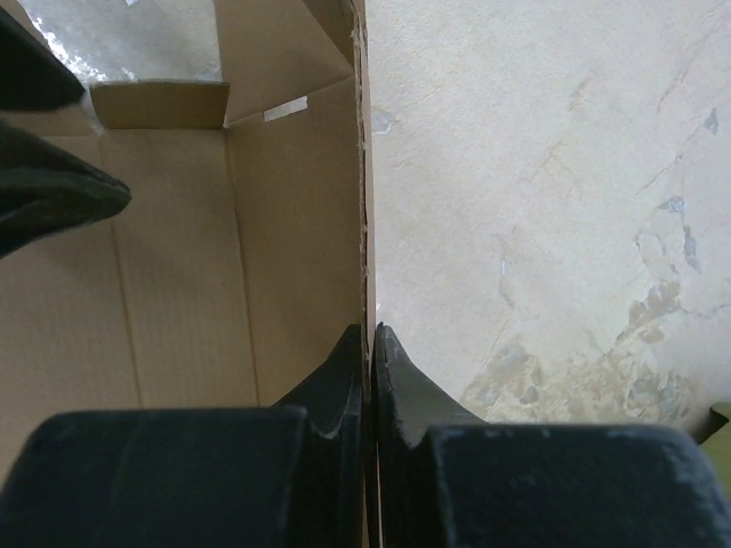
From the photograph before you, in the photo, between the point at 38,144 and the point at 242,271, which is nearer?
the point at 38,144

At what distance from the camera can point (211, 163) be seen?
191mm

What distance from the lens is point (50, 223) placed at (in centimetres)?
12.5

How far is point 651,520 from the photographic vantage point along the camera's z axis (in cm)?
2.9

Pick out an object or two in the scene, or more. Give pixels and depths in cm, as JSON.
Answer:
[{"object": "upright cardboard wall", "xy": [299, 217], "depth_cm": 16.4}]

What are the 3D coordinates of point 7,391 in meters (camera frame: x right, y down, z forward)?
(-0.143, 0.043, 0.173)

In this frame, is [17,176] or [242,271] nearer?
[17,176]

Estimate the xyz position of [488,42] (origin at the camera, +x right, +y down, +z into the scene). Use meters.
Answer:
(0.062, -0.129, 0.242)

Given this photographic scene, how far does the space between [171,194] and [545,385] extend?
24.7 centimetres

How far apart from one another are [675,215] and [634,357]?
0.108m

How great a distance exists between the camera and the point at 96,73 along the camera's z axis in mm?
173

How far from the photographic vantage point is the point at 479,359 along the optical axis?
26.8 cm

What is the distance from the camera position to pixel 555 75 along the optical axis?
10.38 inches

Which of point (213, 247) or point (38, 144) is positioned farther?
point (213, 247)

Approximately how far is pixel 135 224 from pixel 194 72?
6.8cm

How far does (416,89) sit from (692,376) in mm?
321

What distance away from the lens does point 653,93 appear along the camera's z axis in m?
0.299

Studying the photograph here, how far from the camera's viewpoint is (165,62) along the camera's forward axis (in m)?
0.182
